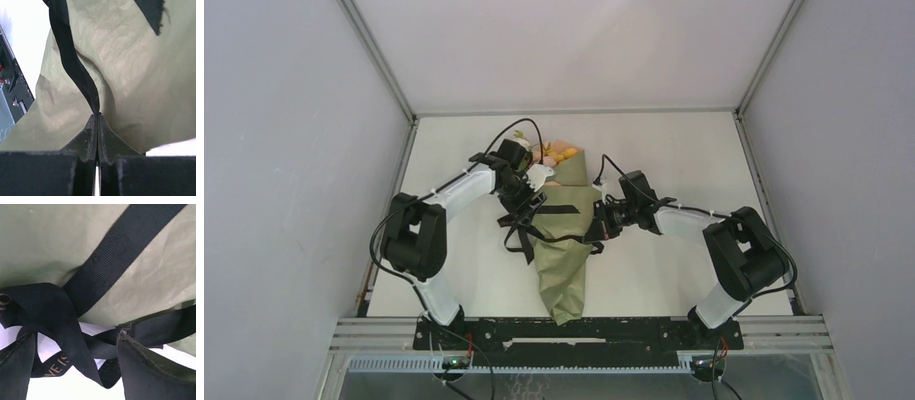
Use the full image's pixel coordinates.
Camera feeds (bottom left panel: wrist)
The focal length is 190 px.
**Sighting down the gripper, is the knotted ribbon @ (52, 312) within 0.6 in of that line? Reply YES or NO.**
NO.

